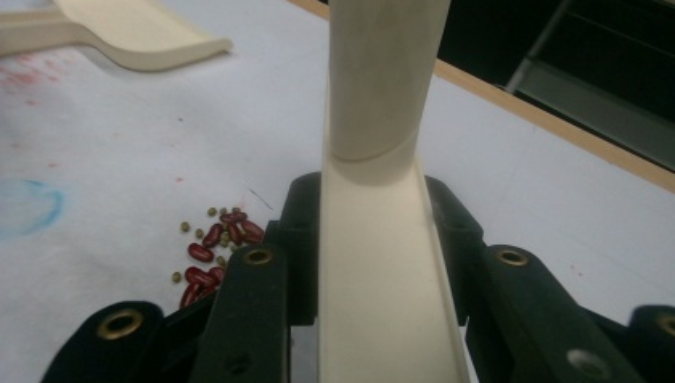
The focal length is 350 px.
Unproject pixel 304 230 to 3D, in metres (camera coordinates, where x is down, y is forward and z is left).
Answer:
(0.009, 0.080, 0.007)

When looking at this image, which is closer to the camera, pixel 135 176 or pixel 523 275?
pixel 523 275

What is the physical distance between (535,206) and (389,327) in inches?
10.32

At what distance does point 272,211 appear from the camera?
22.1cm

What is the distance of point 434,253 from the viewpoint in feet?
0.263

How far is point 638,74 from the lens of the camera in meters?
1.277

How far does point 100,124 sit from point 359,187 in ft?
0.755

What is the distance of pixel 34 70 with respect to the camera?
0.265m

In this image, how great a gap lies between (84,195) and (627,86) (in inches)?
67.64

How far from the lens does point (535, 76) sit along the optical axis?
1493 mm

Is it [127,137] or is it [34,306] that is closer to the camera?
[34,306]

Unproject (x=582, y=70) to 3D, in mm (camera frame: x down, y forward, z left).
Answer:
(-483, 1377, -974)

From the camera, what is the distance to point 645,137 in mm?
1366

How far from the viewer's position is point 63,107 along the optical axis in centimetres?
24.5

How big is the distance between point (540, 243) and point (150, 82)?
32.9 centimetres

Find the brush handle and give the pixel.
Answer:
(383, 119)

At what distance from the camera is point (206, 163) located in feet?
0.777

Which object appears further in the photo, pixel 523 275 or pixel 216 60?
pixel 216 60
